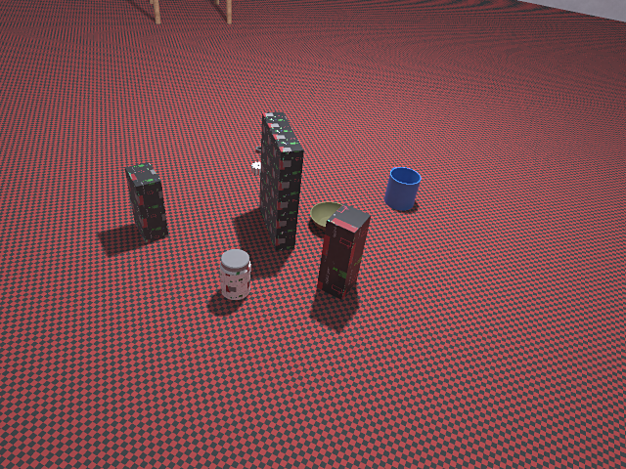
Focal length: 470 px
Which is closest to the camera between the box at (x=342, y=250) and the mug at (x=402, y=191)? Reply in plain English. Of the box at (x=342, y=250) and the mug at (x=402, y=191), the one in front from the camera's view is the box.
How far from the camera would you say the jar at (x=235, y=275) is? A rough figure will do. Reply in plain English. In this image, the depth of the jar at (x=235, y=275) is roughly 1005 millimeters.
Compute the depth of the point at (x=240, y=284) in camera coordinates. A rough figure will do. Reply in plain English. The camera is separated from the point at (x=240, y=284) by 1028 millimeters.
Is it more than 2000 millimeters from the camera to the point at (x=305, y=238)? nope
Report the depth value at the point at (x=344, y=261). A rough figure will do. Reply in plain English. In this image, the depth of the point at (x=344, y=261) is roughly 1021 millimeters.
